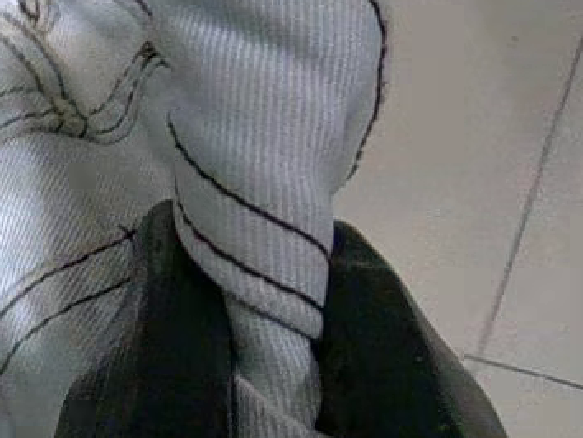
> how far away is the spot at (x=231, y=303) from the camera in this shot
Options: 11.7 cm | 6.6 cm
6.6 cm
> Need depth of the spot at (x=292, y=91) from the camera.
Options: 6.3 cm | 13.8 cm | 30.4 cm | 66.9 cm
6.3 cm
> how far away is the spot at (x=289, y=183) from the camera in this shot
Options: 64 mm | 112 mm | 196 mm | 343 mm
64 mm
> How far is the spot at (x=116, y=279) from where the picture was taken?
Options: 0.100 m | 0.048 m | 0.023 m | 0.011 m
0.100 m
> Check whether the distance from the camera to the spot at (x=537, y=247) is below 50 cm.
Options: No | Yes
No
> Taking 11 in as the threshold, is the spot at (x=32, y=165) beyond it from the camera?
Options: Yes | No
No
